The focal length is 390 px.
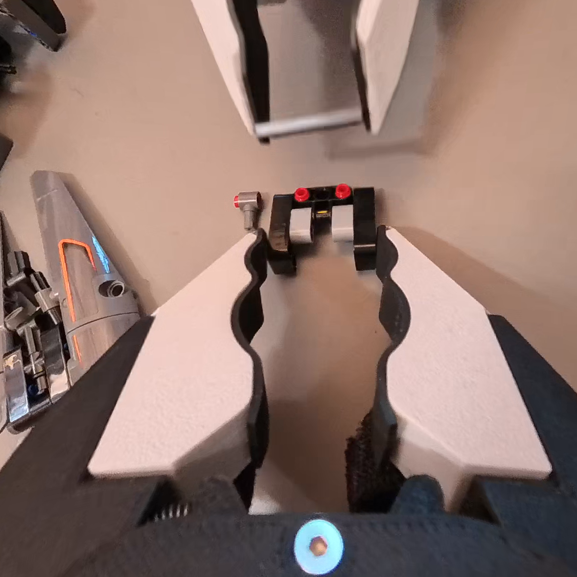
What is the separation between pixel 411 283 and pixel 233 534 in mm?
71

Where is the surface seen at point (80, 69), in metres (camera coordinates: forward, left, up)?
(0.205, 0.104, 0.111)

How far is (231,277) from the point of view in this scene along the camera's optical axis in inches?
4.24

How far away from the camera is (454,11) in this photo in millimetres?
161

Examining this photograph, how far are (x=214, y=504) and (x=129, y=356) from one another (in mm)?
38

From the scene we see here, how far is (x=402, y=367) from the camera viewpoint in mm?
78

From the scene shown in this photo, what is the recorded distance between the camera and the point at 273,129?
0.118 m

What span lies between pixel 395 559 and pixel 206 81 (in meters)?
0.195

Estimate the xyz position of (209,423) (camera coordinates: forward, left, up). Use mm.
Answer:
(71, 13, -23)

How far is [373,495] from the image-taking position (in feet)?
0.434

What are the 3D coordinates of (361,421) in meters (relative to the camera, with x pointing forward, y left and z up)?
(0.138, -0.026, -0.046)

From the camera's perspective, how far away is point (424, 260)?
0.109 meters

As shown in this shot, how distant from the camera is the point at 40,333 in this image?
15.6cm

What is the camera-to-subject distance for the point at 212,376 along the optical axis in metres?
0.079

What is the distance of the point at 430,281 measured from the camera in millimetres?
101
